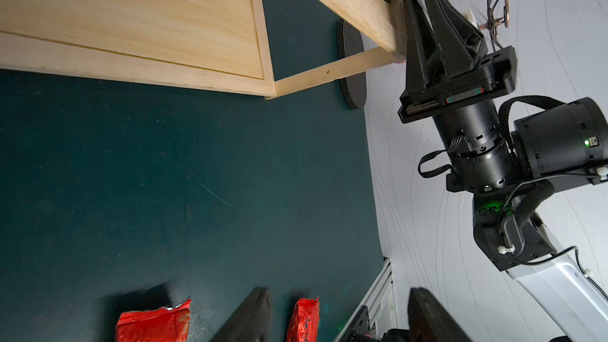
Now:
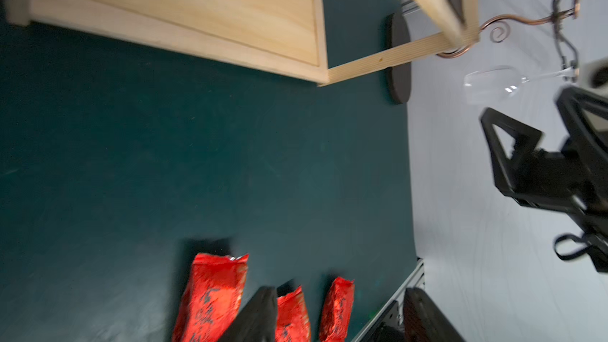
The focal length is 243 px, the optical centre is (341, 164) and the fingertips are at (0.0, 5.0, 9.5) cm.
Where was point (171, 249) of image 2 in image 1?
[87, 313]
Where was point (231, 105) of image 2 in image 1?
[159, 131]
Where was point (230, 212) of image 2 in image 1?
[165, 253]
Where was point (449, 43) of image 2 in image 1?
[391, 57]
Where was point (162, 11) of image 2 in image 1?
[50, 30]
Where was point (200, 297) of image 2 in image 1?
out of view
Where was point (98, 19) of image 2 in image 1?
out of view
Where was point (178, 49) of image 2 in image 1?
[77, 73]
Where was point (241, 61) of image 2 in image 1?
[166, 81]
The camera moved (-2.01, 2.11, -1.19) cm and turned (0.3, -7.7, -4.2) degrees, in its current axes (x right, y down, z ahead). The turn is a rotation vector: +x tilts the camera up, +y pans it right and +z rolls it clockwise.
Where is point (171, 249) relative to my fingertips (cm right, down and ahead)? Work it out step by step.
In image 1: (87, 313)
Lens distortion: small
With the camera's turn undone = (87, 313) rotated by (-0.3, 7.7, 4.2) degrees = (138, 281)
Parallax in x = 138 - 171 = -33 px
Pixels from centre = 138 - 341 = -203 px
Depth = (focal length * move right - pixels from centre * move ahead) / parallax = (243 * (-2.01) - (-203) * (-1.19)) / (-33) = (-488.43 - 241.57) / (-33) = -730 / (-33) = 22.1 cm
Right of the camera ≈ -15.5 cm
Down from the camera ≈ 7.3 cm
Offset = (right, down, depth) - fingertips = (-15.5, 7.3, 22.1) - (0.0, 5.0, 9.5) = (-15.5, 2.3, 12.6) cm
Would closing now pinch that exact spot? no
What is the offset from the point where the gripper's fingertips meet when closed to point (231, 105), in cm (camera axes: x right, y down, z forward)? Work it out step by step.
In image 1: (159, 131)
Lens distortion: small
With the camera's turn undone = (159, 131) rotated by (-0.3, 7.7, 4.2) degrees = (208, 124)
Parallax in x = 208 - 231 = -23 px
Pixels from centre = 208 - 341 = -133 px
Depth = (focal length * move right - pixels from centre * move ahead) / parallax = (243 * (-2.01) - (-133) * (-1.19)) / (-23) = (-488.43 - 158.27) / (-23) = -646.7 / (-23) = 28.1 cm
Right of the camera ≈ -12.6 cm
Down from the camera ≈ -6.3 cm
Offset = (right, down, depth) - fingertips = (-12.6, -6.3, 28.1) - (0.0, 5.0, 9.5) = (-12.6, -11.3, 18.6) cm
Would closing now pinch that exact spot? no
